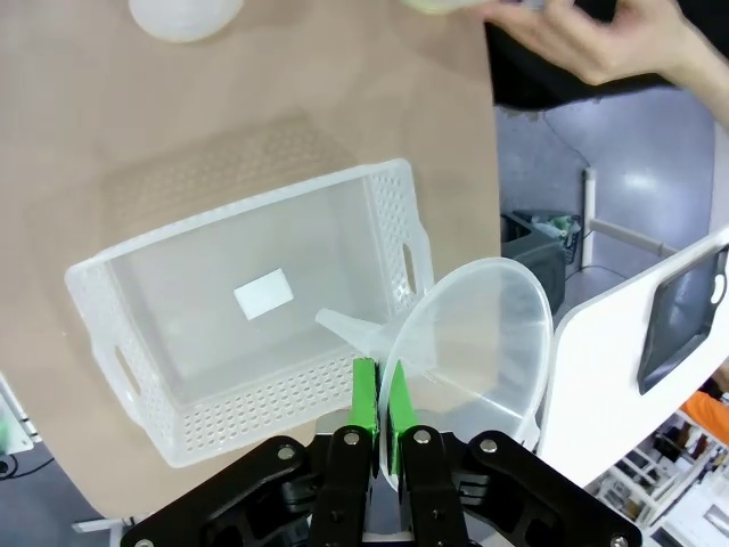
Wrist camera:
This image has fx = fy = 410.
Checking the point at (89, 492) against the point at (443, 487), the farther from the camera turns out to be the point at (89, 492).
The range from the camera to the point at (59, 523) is 1.289 m.
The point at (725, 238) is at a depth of 0.752 m.
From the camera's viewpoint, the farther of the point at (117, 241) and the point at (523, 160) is the point at (523, 160).
